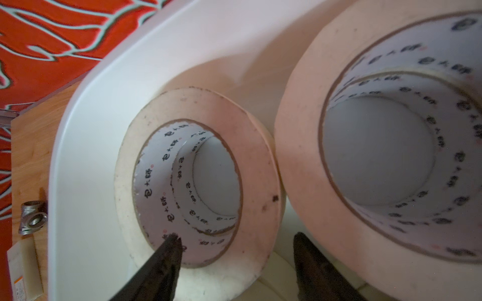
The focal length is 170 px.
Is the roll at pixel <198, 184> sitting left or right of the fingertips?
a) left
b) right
a

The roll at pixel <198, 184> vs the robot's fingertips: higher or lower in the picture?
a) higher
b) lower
a

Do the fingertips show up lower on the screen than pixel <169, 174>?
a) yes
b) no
a

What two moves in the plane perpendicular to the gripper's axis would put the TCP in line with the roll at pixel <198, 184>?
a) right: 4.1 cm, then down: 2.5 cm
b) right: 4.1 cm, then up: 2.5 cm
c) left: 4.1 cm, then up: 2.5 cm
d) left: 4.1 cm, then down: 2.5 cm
d

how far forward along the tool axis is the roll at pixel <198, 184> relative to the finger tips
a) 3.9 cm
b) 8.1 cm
b

